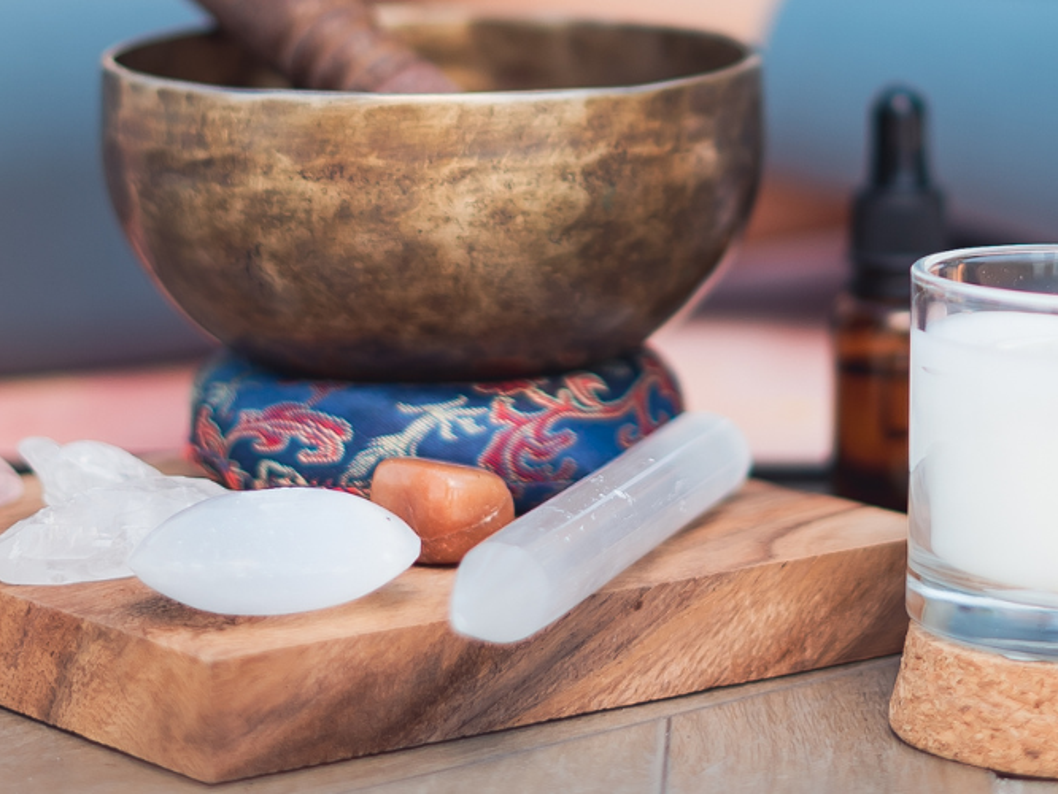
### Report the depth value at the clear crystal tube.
54.0 centimetres.

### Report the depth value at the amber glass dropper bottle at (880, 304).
68.7 centimetres.

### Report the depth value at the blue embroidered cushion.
59.6 centimetres.

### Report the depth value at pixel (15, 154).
82.9 centimetres.

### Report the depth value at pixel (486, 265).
57.2 centimetres.

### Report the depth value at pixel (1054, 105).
86.3 centimetres.

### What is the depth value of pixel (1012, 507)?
48.7 centimetres.

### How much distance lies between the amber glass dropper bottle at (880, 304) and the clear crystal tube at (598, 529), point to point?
16.7 centimetres.

